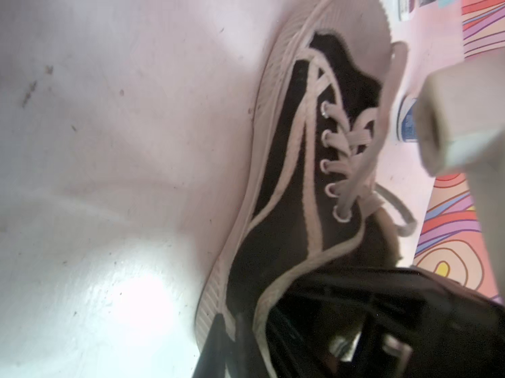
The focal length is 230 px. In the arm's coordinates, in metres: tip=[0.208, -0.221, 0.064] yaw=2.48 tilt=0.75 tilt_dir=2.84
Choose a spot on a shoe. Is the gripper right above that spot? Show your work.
Shoe: pixel (334, 68)
Where the gripper would land: (170, 276)
Error right in the picture ~ 0.089 m
Error up in the picture ~ 0.111 m
Picture right, in the arm's axes = (cos(yaw), sin(yaw)) = (cos(2.48), sin(2.48)) = (-0.789, 0.614)
Picture up, in the arm's axes = (-sin(yaw), cos(yaw)) = (-0.614, -0.789)
Move = error right * picture right + error up * picture up = 0.089 * (-0.789, 0.614) + 0.111 * (-0.614, -0.789) = (-0.138, -0.033) m
Goal = tip + move = (0.208, -0.221) + (-0.138, -0.033) = (0.070, -0.254) m
Length of the move = sqrt((-0.138)**2 + (-0.033)**2) = 0.142 m
Lined up (within 0.02 m)? 0.142 >= 0.02, so no
